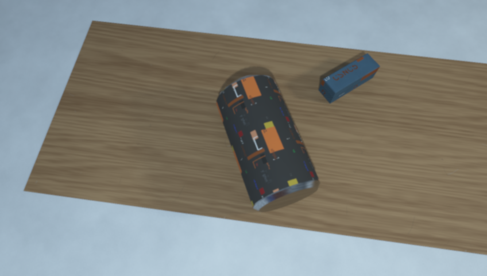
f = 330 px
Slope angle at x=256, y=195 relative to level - 60°
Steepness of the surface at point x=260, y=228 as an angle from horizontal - 0°
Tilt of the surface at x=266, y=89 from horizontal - 25°
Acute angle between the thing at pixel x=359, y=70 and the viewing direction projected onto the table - 57°
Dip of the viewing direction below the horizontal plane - 67°
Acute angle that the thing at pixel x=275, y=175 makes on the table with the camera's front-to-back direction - 19°
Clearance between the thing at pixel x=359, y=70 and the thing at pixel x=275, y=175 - 0.06 meters
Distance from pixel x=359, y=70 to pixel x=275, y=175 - 0.17 meters
